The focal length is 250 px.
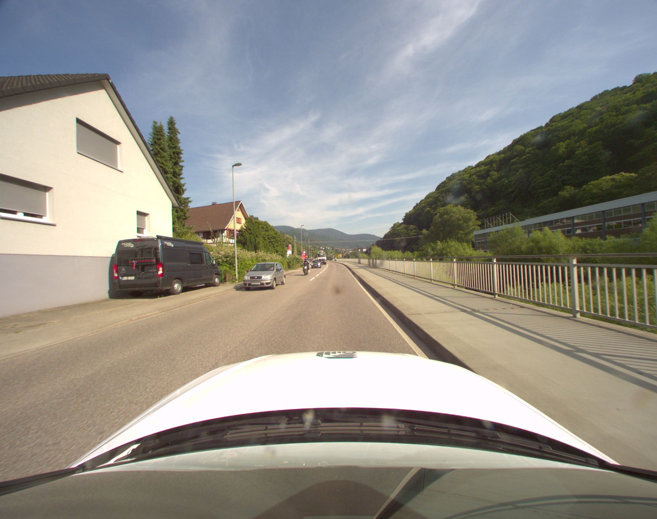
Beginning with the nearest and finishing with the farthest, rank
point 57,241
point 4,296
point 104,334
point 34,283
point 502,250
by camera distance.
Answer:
point 104,334
point 4,296
point 34,283
point 57,241
point 502,250

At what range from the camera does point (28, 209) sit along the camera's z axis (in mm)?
7812

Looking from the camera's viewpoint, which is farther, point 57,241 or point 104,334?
point 57,241

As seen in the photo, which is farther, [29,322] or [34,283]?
[34,283]

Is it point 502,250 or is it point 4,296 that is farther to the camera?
point 502,250

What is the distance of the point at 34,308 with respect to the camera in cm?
770

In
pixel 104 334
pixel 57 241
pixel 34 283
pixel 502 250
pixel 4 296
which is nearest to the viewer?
pixel 104 334

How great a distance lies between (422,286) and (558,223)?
239 feet

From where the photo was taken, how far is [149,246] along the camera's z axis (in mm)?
9942

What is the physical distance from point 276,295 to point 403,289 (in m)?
5.32

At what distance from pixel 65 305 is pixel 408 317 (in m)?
11.5

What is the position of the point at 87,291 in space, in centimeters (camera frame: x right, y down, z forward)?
(-940, 125, 942)

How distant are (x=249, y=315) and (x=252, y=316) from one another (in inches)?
8.9

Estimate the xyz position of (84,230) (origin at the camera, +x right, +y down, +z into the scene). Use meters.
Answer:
(-9.48, -1.02, 9.37)

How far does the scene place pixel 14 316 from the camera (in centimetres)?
716

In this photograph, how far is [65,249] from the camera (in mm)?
8643

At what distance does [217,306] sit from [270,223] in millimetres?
38420

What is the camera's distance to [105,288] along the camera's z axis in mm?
10172

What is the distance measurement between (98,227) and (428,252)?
73228mm

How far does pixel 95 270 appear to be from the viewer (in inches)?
385

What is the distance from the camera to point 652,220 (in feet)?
78.2

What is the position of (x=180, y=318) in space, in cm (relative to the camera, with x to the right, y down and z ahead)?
(-414, 161, 666)

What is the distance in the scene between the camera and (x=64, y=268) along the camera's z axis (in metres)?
8.63
